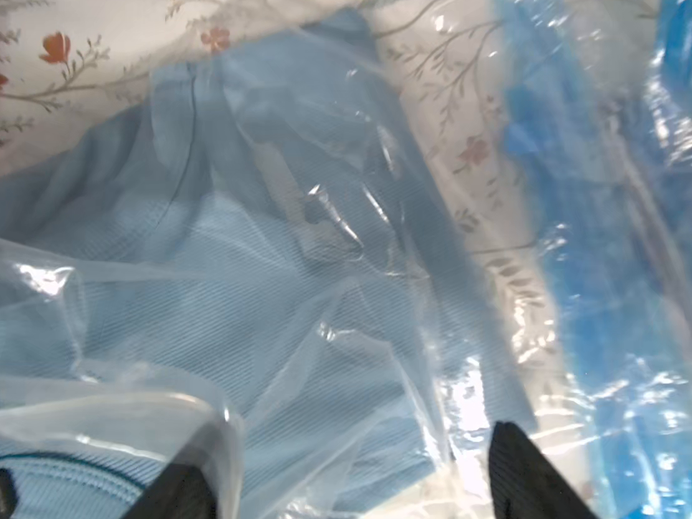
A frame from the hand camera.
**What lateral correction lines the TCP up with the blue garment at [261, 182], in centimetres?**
5.2cm left.

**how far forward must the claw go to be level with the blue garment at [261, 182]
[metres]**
Around 0.121m.

